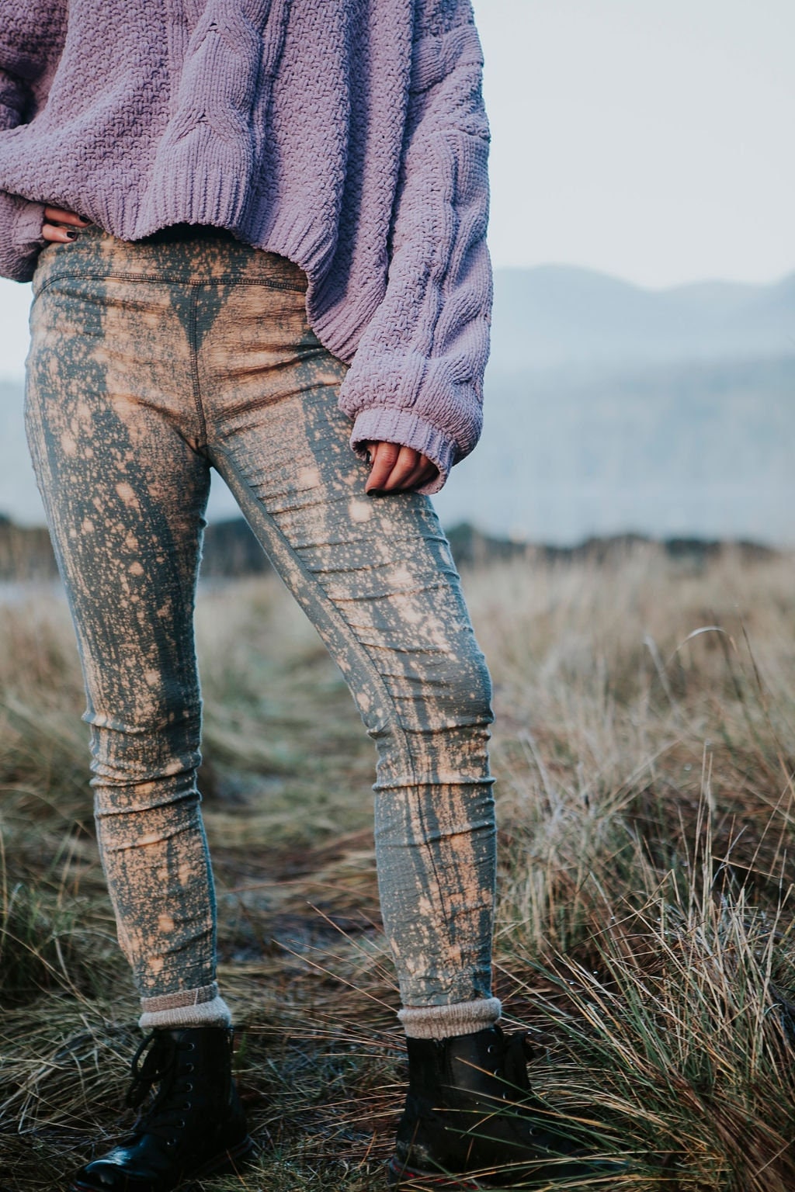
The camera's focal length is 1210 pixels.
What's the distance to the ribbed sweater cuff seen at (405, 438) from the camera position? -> 1.31 metres
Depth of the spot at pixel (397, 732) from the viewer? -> 1.33 metres
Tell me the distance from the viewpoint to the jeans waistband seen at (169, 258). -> 1.37 metres
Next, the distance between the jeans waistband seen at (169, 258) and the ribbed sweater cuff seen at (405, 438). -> 0.35 metres
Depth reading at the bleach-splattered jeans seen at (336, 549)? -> 1.36 metres
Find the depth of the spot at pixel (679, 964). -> 1.46 metres
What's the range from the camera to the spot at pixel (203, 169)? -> 1.30 metres
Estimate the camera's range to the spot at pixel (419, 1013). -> 1.33 metres
